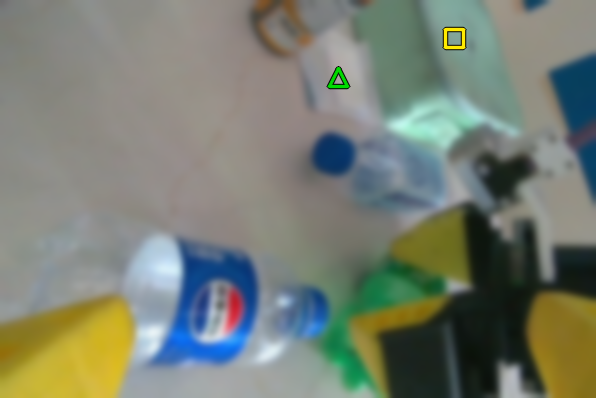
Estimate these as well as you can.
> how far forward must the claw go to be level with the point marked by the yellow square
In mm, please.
I'd say 397mm.
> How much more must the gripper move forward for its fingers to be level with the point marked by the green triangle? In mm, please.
Around 327mm to go.
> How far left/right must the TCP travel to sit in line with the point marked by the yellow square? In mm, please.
Estimate: 143mm to the right.
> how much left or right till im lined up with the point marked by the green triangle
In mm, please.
From here, 11mm to the right.
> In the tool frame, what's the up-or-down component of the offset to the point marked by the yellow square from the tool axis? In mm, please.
Nudge it 10mm up.
